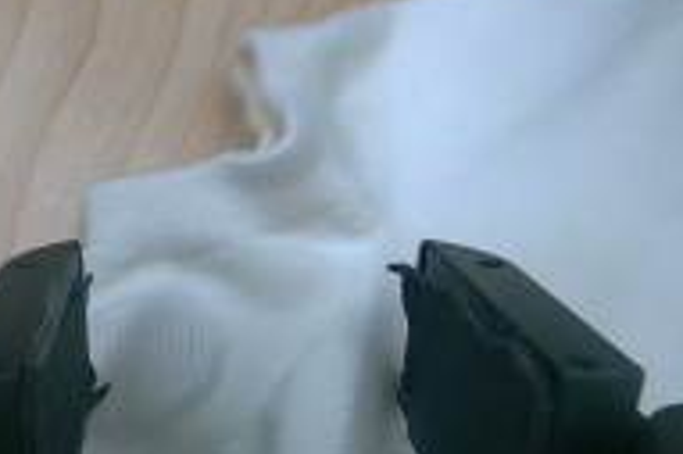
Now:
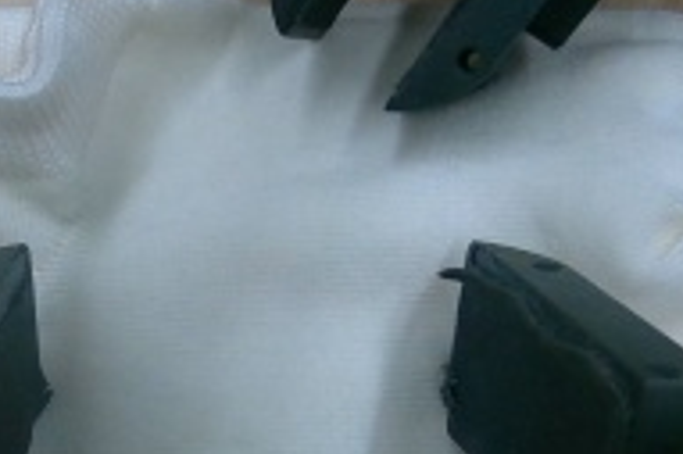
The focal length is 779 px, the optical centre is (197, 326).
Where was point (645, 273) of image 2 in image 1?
out of view
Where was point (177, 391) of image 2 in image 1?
out of view
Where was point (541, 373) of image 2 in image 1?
on the gripper
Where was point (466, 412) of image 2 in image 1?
on the gripper
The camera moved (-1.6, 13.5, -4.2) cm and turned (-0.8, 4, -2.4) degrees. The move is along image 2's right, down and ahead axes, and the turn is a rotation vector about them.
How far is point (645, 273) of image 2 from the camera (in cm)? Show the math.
Same point in image 1: out of view, so can't triangulate
Estimated depth ≈ 9.9 cm
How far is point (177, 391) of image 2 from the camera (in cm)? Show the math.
Same point in image 1: out of view, so can't triangulate
Estimated depth ≈ 9.8 cm
